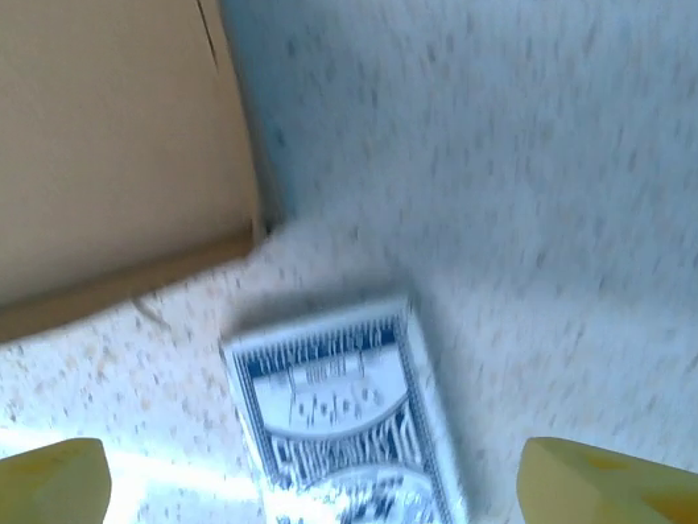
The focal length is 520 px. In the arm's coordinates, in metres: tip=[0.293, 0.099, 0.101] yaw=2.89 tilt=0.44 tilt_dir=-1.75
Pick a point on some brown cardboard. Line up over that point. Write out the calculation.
Brown cardboard: pixel (67, 148)
Going straight down, the gripper lands at: (320, 375)
Offset right in the image ≈ -0.089 m
Offset up in the image ≈ 0.078 m
Image right, in the arm's axes = (cos(yaw), sin(yaw)) = (cos(2.89), sin(2.89)) = (-0.969, 0.249)
Image up, in the arm's axes = (-sin(yaw), cos(yaw)) = (-0.249, -0.969)
Move = offset right · image right + offset up · image up = -0.089 · (-0.969, 0.249) + 0.078 · (-0.249, -0.969) = (0.067, -0.098) m
Target = tip + move = (0.293, 0.099) + (0.067, -0.098) = (0.360, 0.001) m
Distance to move = √(0.067² + (-0.098)²) = 0.119 m
Lined up before the move (within 0.02 m)? 0.119 ≥ 0.02, so no
